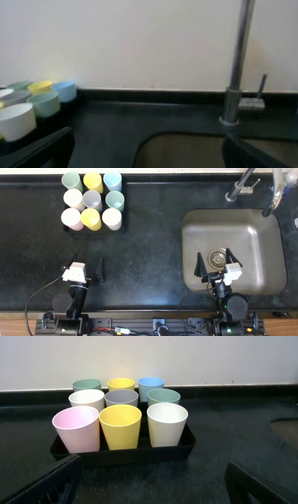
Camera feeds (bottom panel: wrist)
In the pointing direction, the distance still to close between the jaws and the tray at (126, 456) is 15cm.
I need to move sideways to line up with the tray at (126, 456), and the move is 5cm left.
